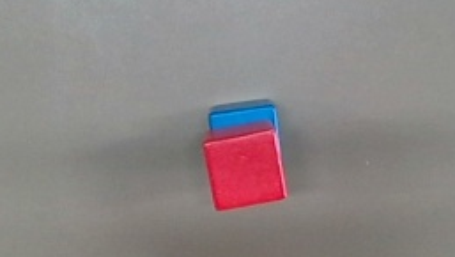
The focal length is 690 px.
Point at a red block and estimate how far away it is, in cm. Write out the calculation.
Position in the image: (243, 155)
Edges: (237, 128), (252, 205)
Size in pixels = √((252 − 237)² + (205 − 128)²) = 78 px
True size ≈ 5.2 cm
Depth = focal length × true size / size in pixels = 690 × 5.2 / 78 = 46.0 cm
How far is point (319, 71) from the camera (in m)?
0.54
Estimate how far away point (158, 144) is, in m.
0.56
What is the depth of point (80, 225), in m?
0.57
